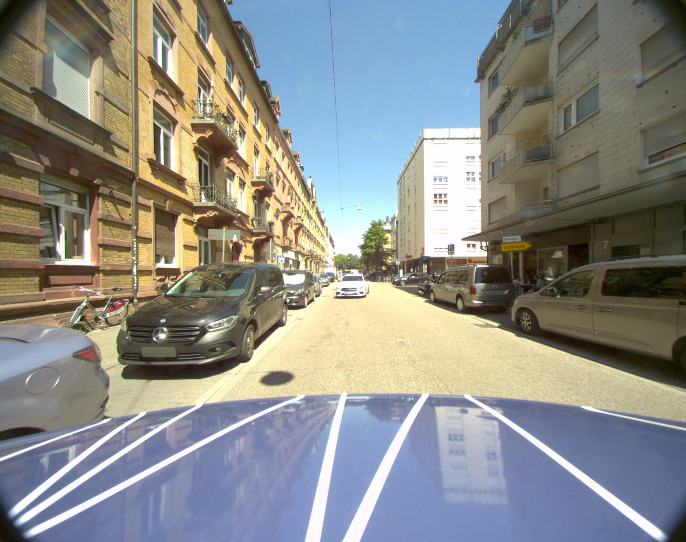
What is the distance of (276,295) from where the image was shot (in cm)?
643

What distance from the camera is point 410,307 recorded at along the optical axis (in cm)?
1158

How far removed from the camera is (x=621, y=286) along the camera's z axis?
13.2 ft

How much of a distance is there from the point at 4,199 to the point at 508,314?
1355 centimetres

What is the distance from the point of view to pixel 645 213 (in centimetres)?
783

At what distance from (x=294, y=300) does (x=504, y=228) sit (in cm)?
1055

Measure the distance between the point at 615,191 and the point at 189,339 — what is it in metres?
13.0

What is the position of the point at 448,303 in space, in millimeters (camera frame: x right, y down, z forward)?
(4477, 1296, 10314)

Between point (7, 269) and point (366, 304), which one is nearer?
point (7, 269)

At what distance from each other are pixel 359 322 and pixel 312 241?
40.5 metres

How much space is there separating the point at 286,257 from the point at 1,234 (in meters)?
19.9

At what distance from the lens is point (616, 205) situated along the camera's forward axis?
722 cm

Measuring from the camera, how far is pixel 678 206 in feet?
23.1

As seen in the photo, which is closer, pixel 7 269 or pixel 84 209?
pixel 7 269

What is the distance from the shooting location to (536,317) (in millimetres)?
5885

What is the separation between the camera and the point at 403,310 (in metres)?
10.6

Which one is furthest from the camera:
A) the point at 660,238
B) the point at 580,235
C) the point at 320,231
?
the point at 320,231

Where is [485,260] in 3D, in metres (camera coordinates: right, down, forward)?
(18.55, -1.79, 31.61)

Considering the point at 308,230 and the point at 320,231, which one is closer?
the point at 308,230

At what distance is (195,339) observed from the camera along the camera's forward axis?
123 inches

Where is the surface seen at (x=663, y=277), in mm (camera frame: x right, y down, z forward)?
(4682, 59, 3532)

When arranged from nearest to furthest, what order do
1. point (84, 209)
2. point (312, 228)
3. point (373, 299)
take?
point (84, 209) → point (373, 299) → point (312, 228)

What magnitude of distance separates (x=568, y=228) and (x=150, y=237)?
54.9ft
